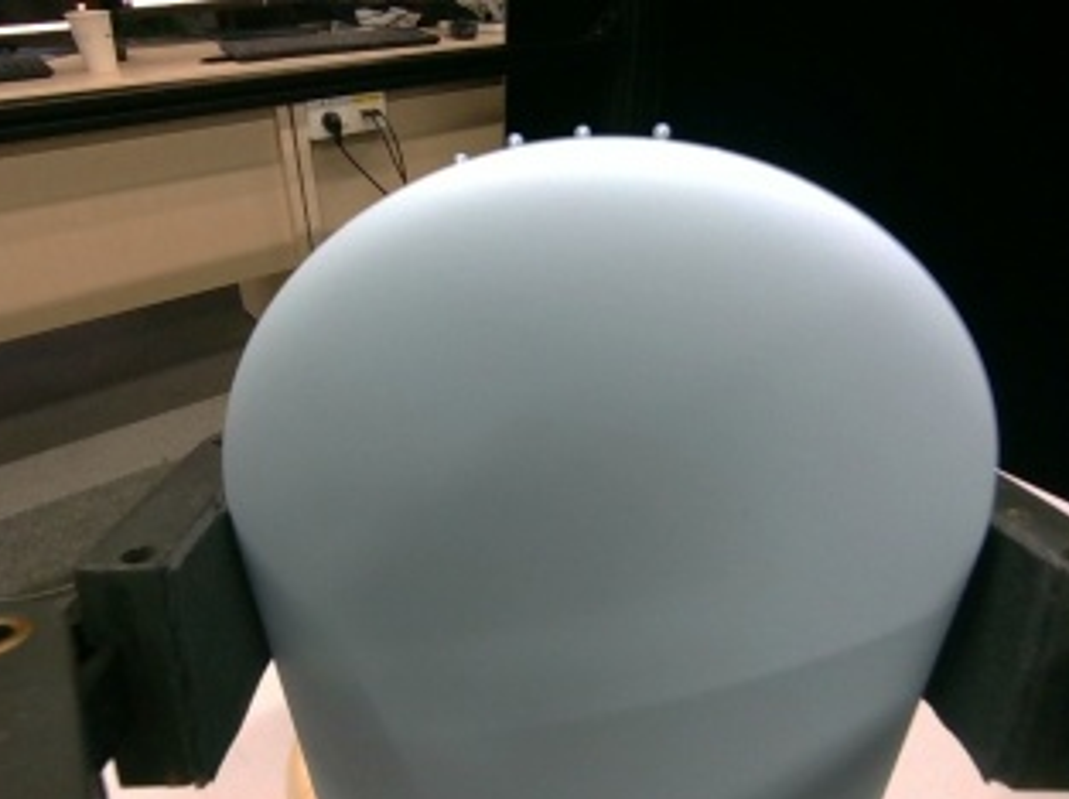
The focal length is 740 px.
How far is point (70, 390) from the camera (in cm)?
182.4
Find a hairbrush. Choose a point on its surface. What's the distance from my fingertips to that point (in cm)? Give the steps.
Where the fingertips would meet: pixel (569, 459), depth ≈ 11.4 cm
Hairbrush: pixel (602, 476), depth ≈ 6.5 cm
Ahead = object depth - fingertip depth = 6.5 - 11.4 = -4.9 cm
Right of the fingertips ≈ -0.1 cm
Down from the fingertips ≈ -0.2 cm
Straight-line distance = sqrt(ahead^2 + right^2 + down^2) = sqrt((-4.9)^2 + (-0.1)^2 + (-0.2)^2) = 4.9 cm
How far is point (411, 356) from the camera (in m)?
0.066
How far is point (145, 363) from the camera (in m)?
1.948
